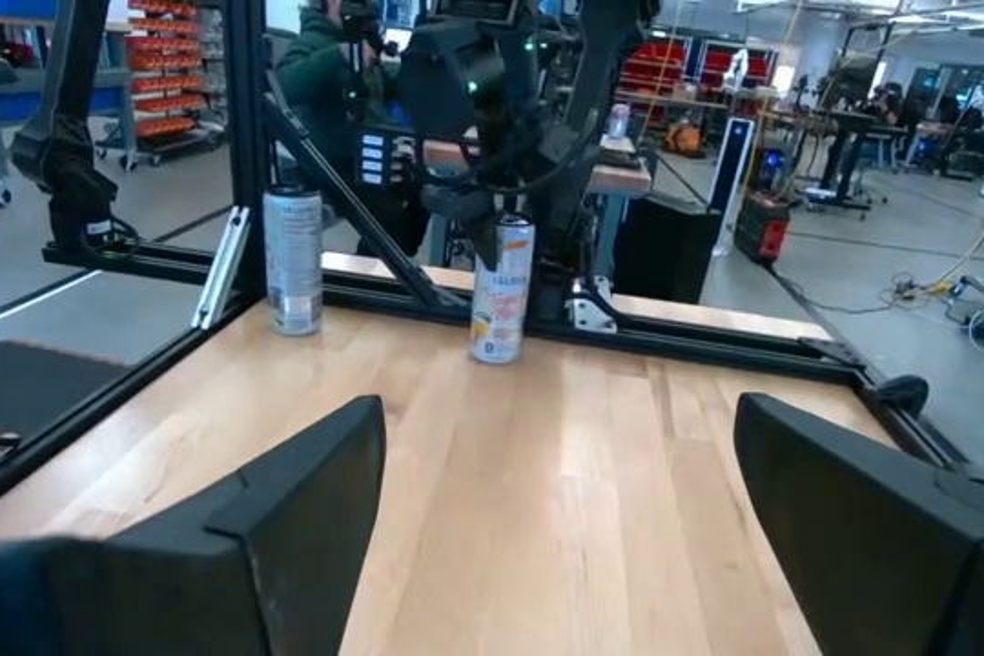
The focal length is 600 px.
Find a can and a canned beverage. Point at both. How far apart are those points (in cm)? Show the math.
Can: pixel (294, 206), depth ~ 58.8 cm
Canned beverage: pixel (505, 283), depth ~ 60.2 cm
Offset across the image ~ 22.3 cm
Depth offset = 60.2 - 58.8 = 1.4 cm
Total distance = sqrt(offset across the image**2 + depth offset**2) = sqrt(22.3**2 + 1.4**2) = 22.3 cm
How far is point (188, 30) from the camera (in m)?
4.474
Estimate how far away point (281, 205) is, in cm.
58.5
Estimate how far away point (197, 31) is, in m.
4.555
